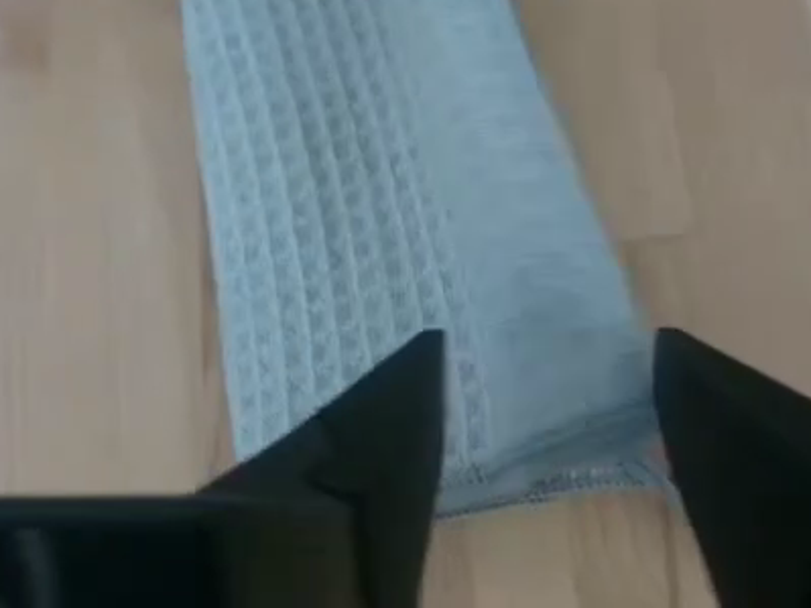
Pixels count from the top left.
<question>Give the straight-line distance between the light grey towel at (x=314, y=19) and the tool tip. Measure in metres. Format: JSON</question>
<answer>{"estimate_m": 0.134}</answer>
